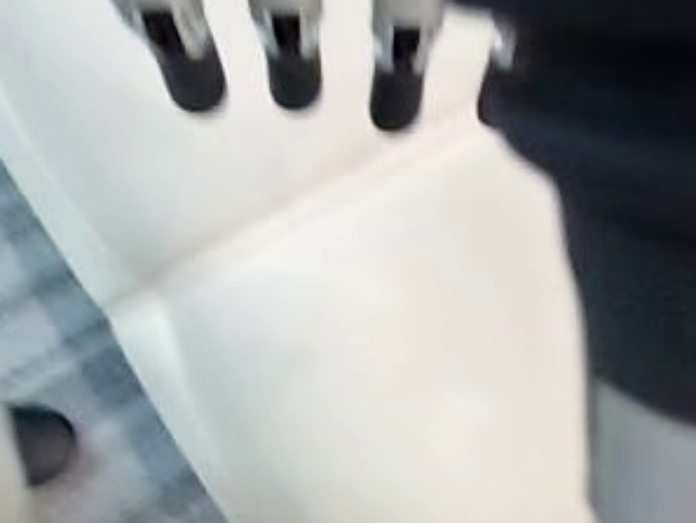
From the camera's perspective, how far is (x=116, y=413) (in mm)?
635

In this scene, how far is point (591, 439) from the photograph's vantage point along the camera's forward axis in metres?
0.069

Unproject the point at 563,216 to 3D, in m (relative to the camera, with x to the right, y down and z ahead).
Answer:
(0.018, -0.004, 0.060)

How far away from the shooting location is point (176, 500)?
2.099ft

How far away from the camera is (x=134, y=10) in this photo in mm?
143

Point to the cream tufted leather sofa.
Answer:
(369, 355)

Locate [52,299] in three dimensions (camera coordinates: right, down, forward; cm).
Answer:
(-26.5, 3.3, 64.0)

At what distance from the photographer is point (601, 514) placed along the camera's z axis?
0.232 feet

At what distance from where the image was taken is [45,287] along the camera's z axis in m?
0.642

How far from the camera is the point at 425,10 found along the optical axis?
12.7 centimetres

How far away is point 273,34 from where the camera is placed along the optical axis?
6.05 inches

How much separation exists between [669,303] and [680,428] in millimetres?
12
